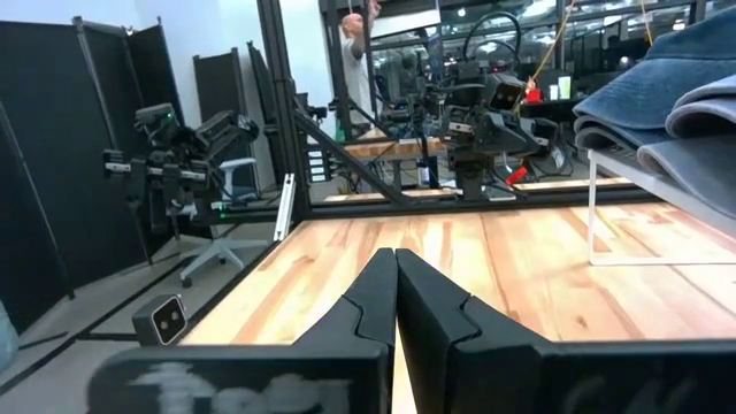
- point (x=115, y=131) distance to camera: 283 cm.
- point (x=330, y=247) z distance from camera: 66 cm.
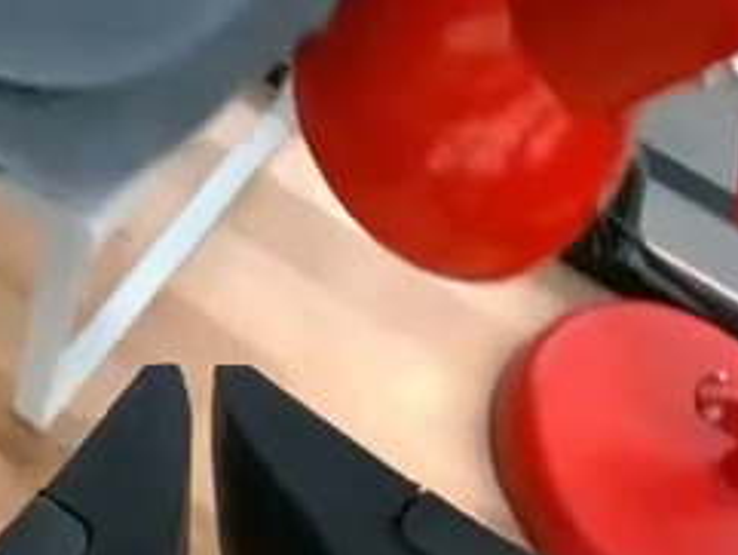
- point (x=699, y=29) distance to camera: 28 cm.
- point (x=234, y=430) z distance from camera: 9 cm.
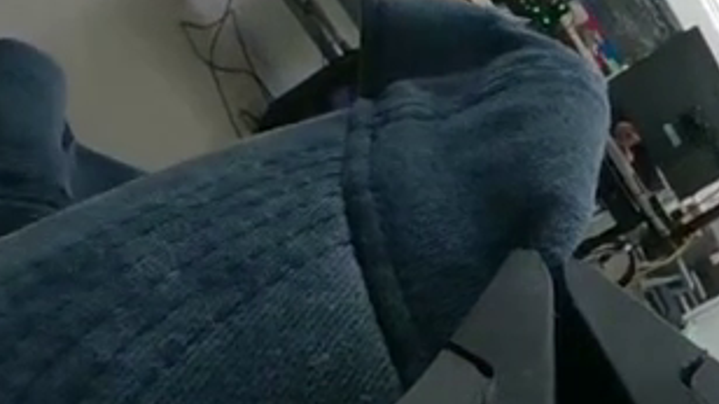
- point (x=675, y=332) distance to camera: 8 cm.
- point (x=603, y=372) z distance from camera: 8 cm.
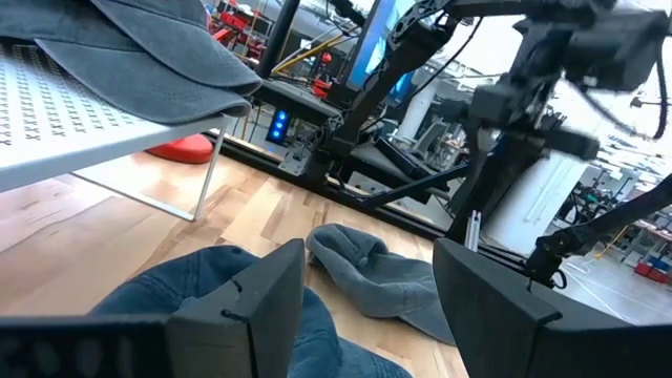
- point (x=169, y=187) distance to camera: 54 cm.
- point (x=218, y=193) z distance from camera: 60 cm.
